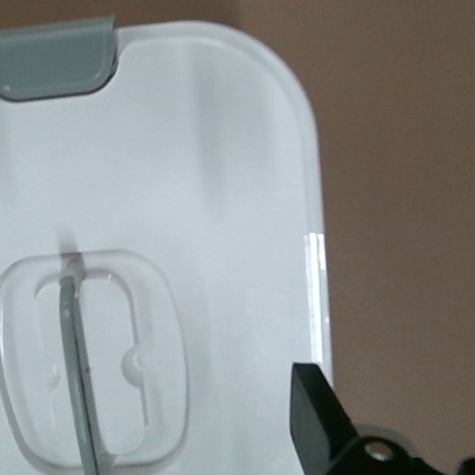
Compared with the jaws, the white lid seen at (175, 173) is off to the right.
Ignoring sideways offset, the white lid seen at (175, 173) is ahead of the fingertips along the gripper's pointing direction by 8 cm.
